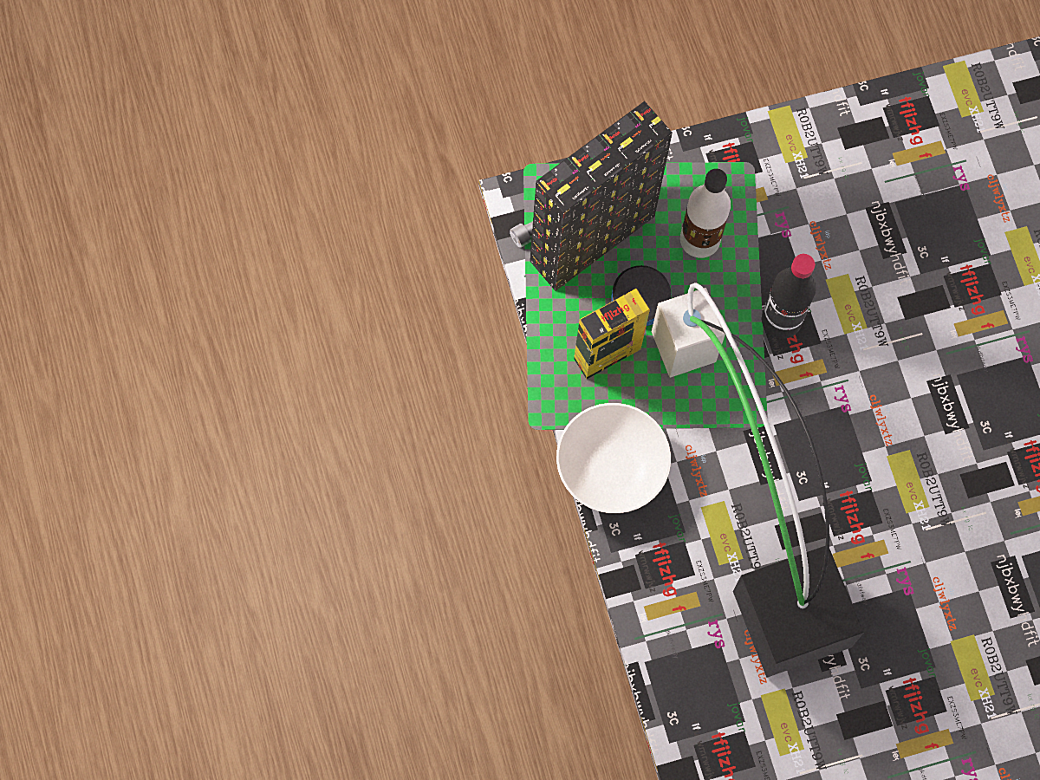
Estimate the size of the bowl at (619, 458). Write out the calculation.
True span: about 16.1 cm
Edges: (556, 458), (670, 458)
Span in pixels = 670 - 556 = 114 px
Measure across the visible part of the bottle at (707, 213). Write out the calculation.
True span: about 5.9 cm
Edges: (686, 208), (727, 218)
Span in pixels = sqrt((727 - 686)^2 + (218 - 208)^2) = 42 px
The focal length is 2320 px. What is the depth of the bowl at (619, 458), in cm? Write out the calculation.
Depth = focal length * true span / span in pixels = 2320 * 16.1 / 114 = 327.6 cm
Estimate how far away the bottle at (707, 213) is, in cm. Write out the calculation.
Depth = focal length * true span / span in pixels = 2320 * 5.9 / 42 = 325.9 cm
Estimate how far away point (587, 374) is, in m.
3.326
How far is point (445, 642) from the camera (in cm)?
414.4
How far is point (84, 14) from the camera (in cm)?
449.6
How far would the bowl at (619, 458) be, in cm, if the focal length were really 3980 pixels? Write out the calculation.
Depth = focal length * true span / span in pixels = 3980 * 16.1 / 114 = 562.1 cm
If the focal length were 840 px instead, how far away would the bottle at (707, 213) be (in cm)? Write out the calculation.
Depth = focal length * true span / span in pixels = 840 * 5.9 / 42 = 118.0 cm
